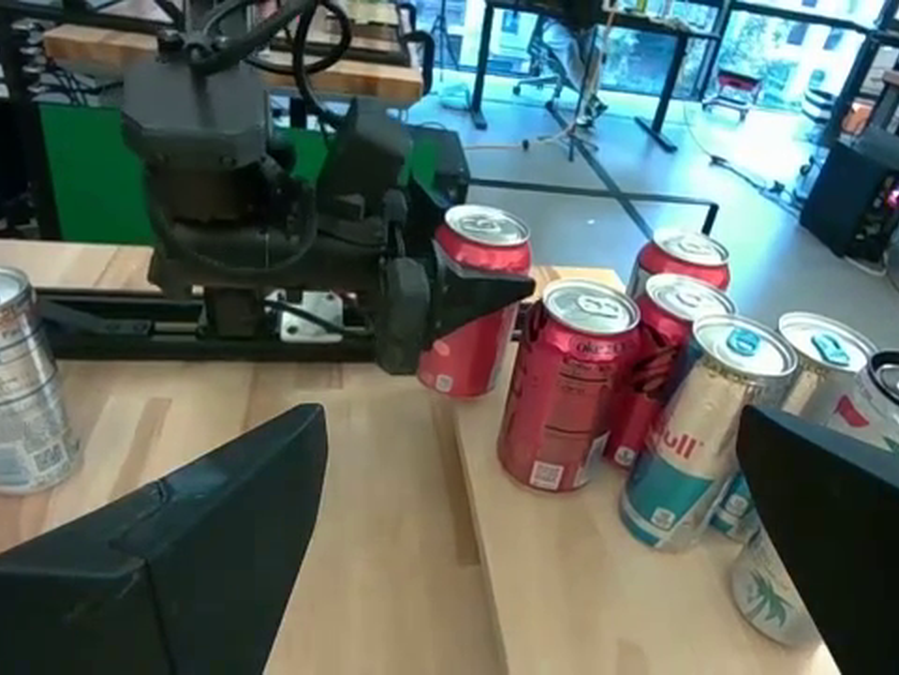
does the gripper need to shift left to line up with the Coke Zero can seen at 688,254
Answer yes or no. no
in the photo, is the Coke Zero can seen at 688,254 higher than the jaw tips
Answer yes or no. Yes.
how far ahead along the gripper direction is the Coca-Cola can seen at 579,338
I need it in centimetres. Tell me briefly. 19.3 centimeters forward.
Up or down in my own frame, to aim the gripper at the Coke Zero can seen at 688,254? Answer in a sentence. You'd move down.
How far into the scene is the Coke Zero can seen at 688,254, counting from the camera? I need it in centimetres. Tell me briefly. Estimated at 40.4 centimeters.
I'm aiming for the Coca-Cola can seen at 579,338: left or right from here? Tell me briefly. Going by the photo, right.
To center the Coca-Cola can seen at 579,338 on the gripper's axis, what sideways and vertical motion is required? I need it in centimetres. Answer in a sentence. It's 3.5 centimeters right and 5.6 centimeters down.
